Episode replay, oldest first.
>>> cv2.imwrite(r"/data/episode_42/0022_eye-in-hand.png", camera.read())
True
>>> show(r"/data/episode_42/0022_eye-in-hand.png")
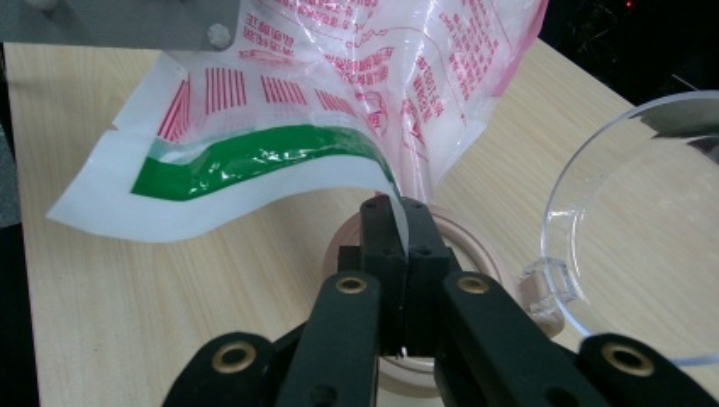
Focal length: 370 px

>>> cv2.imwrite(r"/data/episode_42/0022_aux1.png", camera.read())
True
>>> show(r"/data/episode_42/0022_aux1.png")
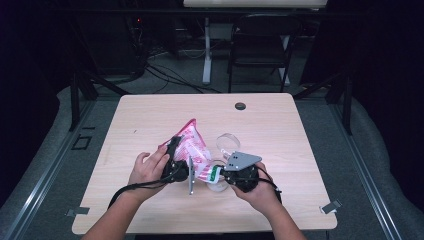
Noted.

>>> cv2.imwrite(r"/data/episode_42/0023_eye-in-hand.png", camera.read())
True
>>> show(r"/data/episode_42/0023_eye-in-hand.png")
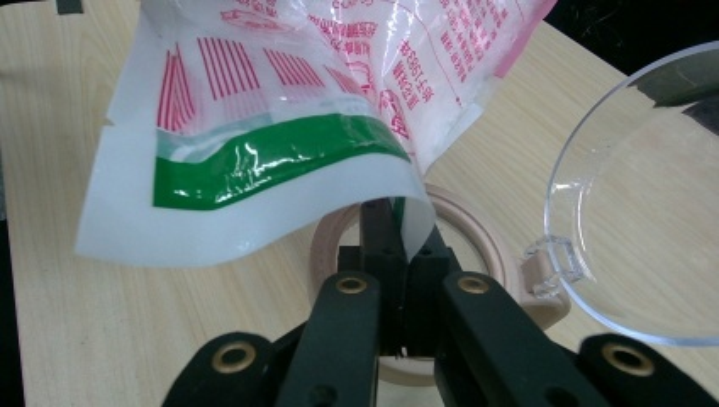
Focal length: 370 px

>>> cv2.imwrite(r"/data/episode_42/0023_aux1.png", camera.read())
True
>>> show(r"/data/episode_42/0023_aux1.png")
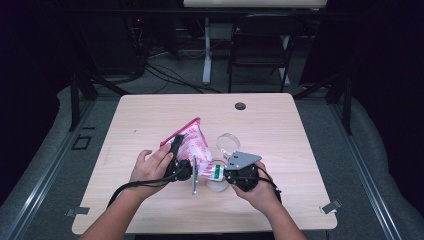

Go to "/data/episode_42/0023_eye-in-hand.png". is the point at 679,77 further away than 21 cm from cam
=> Nope.
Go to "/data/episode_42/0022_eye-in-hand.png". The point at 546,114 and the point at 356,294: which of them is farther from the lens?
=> The point at 546,114.
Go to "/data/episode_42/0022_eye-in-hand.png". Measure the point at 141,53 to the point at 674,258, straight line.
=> 50.9 cm.
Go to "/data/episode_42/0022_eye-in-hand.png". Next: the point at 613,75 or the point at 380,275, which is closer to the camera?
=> The point at 380,275.
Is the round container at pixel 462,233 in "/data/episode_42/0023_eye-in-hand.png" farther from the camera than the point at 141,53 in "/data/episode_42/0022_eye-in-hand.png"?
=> Nope.
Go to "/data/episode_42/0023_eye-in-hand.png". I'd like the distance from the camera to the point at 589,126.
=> 12.6 cm.
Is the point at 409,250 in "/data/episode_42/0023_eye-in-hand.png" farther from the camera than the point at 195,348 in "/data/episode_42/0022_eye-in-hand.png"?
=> Nope.
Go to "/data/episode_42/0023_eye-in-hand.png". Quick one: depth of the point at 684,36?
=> 122.3 cm.
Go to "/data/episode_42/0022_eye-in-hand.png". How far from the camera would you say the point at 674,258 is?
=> 30.2 cm.
